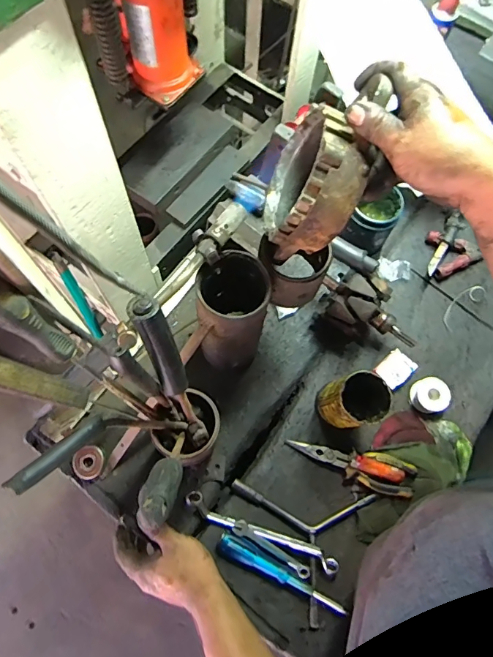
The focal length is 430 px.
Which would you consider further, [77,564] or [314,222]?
[77,564]

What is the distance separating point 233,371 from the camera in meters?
0.68

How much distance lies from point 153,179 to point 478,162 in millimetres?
804

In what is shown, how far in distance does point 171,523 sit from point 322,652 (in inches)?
10.25

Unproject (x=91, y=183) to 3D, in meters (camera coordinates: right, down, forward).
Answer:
(-0.225, -0.210, 0.619)

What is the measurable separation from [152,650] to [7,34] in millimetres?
1499

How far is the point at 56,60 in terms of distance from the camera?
1.513 feet

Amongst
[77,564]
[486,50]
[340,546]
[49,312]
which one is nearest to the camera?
[49,312]

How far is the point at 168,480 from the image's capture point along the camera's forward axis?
38.2 centimetres

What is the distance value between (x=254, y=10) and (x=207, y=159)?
0.59 meters

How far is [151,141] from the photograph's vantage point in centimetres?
112.4

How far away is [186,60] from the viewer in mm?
798

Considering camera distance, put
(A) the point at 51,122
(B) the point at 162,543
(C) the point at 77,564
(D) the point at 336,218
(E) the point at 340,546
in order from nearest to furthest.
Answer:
1. (D) the point at 336,218
2. (A) the point at 51,122
3. (B) the point at 162,543
4. (E) the point at 340,546
5. (C) the point at 77,564

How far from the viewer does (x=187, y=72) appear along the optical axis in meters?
0.81

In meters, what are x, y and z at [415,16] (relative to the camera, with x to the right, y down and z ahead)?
(0.325, -0.601, 0.823)

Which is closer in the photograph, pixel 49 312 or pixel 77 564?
pixel 49 312

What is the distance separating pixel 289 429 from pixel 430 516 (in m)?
0.28

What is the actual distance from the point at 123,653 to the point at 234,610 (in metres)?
1.02

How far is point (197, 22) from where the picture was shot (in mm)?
1113

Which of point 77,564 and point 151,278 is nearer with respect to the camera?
point 151,278

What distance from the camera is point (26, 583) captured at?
124.6 centimetres

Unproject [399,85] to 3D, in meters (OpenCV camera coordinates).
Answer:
(0.135, -0.214, 0.375)

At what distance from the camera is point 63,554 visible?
4.271ft
